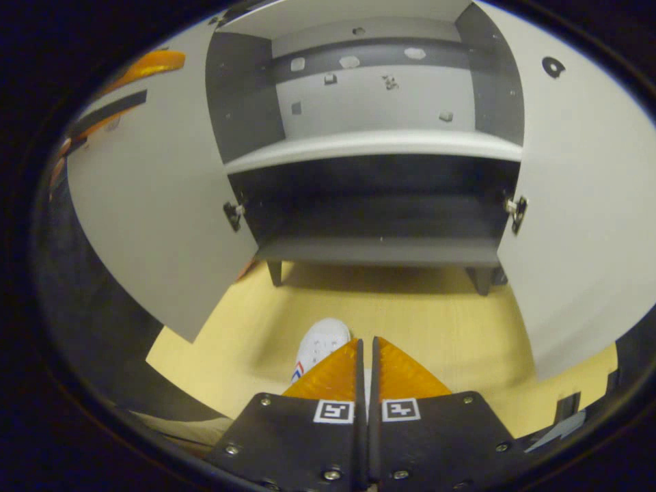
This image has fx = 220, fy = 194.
Input: How much farther from the viewer is the white shoe at pixel (320, 342) than the surface at (467, 393)?
Output: ~0.263 meters
Input: Please tell me the depth of the wooden floor at pixel (419, 321) as seen from the camera.
Output: ~0.345 meters
Input: What depth does the camera see the surface at (226, 186) at?
Output: ~0.349 meters
